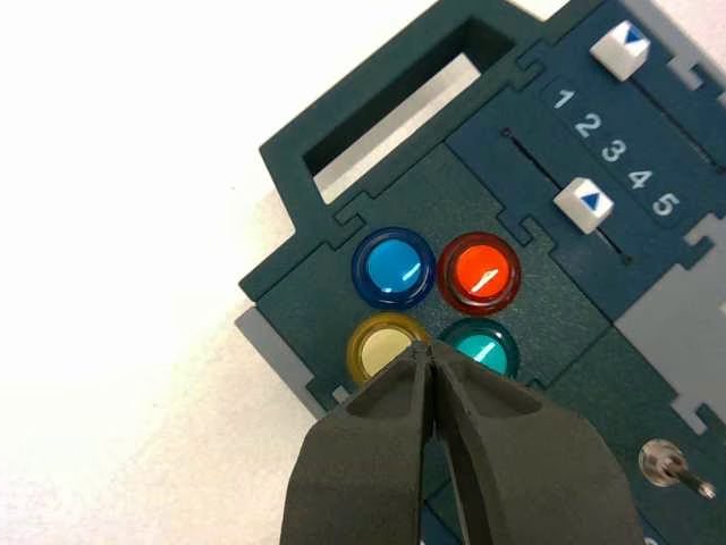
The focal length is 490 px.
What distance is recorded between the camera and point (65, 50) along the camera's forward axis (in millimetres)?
302

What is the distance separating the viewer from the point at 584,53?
19.8cm

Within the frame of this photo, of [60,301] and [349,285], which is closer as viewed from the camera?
[349,285]

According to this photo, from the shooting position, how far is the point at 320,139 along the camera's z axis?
0.658ft

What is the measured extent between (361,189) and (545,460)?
141mm

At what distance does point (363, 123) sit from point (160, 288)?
5.99 inches

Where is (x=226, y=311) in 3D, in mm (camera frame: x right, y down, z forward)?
(-76, 22, 279)

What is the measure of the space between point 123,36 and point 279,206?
141 millimetres

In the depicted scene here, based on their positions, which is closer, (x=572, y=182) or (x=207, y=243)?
(x=572, y=182)

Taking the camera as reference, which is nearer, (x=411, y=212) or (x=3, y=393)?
(x=411, y=212)

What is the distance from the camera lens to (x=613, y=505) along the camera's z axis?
6.7 centimetres

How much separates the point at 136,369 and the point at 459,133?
0.698ft

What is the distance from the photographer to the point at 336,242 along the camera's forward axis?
194mm

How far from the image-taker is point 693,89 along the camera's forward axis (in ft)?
0.64

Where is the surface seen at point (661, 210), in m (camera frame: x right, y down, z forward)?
(0.120, -0.025, 0.189)

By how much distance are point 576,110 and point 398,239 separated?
92mm

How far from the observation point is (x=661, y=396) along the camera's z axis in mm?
181

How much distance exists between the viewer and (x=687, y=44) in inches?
7.80

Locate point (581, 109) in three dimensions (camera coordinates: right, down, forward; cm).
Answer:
(9.0, -6.7, 19.6)

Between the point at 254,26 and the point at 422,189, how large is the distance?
0.18 m

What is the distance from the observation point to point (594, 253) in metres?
0.19
